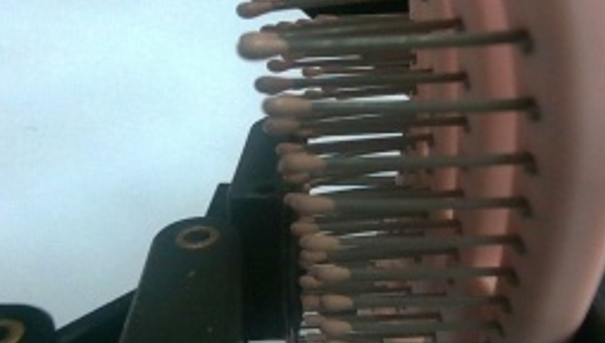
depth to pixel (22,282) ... 0.222 meters
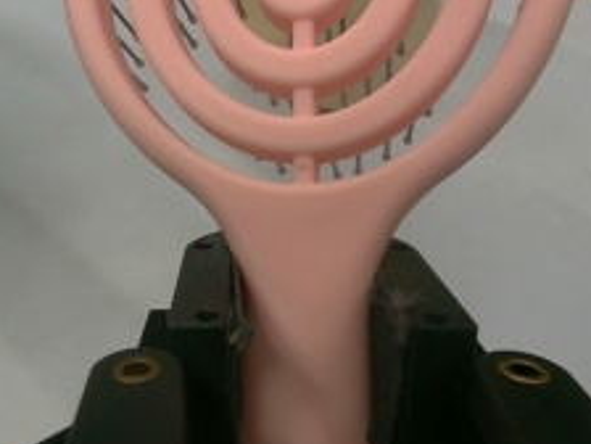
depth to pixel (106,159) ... 0.262 meters
